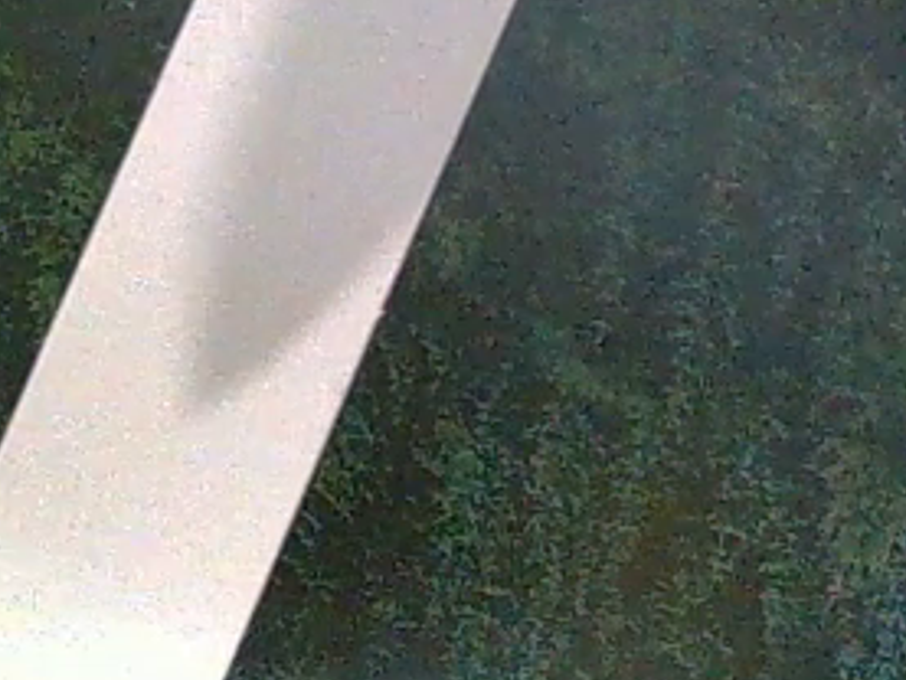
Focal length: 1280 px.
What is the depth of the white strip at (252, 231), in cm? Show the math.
Real size: about 2.5 cm
Edges: (121, 175), (388, 290)
Size in pixels = sqrt((388 - 121)^2 + (290 - 175)^2) = 291 px
Distance from the camera = focal length * real size / size in pixels = 1280 * 2.5 / 291 = 11.0 cm
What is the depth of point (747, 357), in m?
0.121
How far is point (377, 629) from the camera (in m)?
0.115
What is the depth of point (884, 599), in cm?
12.5
